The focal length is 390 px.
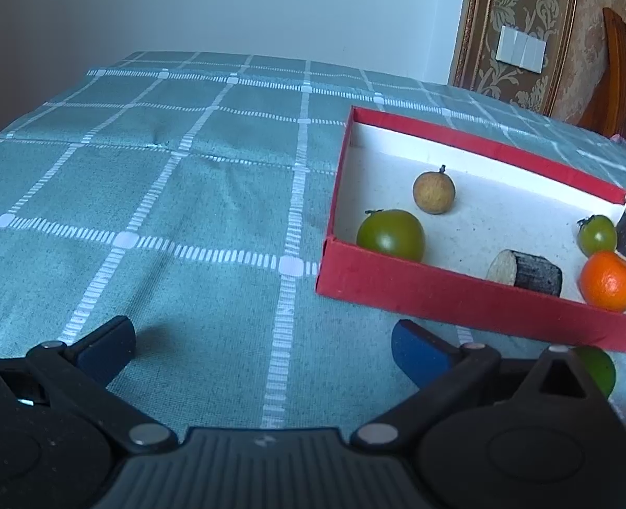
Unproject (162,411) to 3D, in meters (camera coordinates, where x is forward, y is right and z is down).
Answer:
(0.127, -0.053, 0.059)

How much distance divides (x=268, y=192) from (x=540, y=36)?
958 mm

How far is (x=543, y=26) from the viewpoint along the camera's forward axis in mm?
749

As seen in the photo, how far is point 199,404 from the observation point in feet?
0.437

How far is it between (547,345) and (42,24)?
919 mm

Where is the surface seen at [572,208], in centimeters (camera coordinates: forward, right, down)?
(30.9, 24.9, -3.8)

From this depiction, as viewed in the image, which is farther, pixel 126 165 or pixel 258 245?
pixel 126 165

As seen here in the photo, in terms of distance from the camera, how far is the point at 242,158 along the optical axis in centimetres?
28.4

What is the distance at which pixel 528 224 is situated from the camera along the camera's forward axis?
26.9 cm

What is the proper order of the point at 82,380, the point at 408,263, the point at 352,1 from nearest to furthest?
the point at 82,380 < the point at 408,263 < the point at 352,1

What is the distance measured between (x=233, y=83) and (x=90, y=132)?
20.4 centimetres

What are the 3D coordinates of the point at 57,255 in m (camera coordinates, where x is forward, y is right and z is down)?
(0.173, -0.133, 0.003)

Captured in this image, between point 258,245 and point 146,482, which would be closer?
point 146,482

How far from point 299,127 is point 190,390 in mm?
271

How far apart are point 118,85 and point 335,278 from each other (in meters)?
0.385

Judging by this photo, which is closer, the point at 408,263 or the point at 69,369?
the point at 69,369

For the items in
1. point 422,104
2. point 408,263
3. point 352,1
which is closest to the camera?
point 408,263

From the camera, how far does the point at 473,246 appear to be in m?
0.234

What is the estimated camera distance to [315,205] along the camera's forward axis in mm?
249

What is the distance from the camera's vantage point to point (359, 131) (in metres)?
0.312

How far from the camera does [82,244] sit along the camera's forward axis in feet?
0.601

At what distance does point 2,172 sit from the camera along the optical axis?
0.222m

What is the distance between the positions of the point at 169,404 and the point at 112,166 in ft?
0.623
